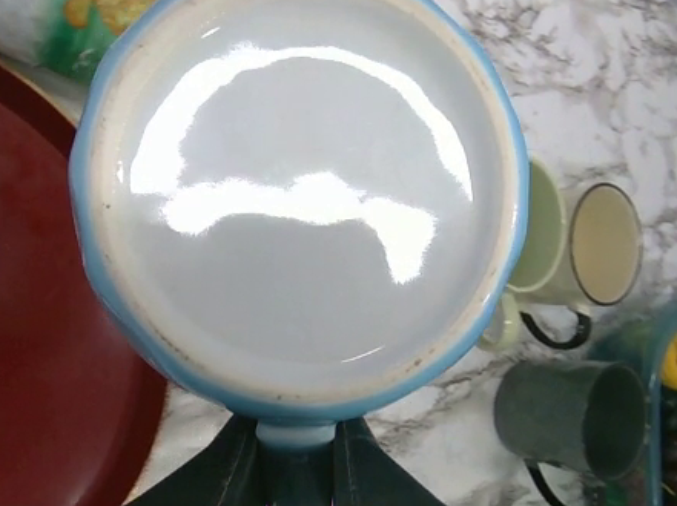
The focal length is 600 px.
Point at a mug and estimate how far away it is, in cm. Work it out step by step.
Location: (298, 169)
Edge pixels: (150, 361), (447, 15)
Span in the image = sqrt((447 - 150)^2 + (361 - 15)^2) = 456 px
Actual span ≈ 8.1 cm
Depth = focal length * actual span / span in the image = 600 * 8.1 / 456 = 10.7 cm
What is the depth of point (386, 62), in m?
0.106
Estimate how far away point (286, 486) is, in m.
0.091
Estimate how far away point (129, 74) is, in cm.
9.8
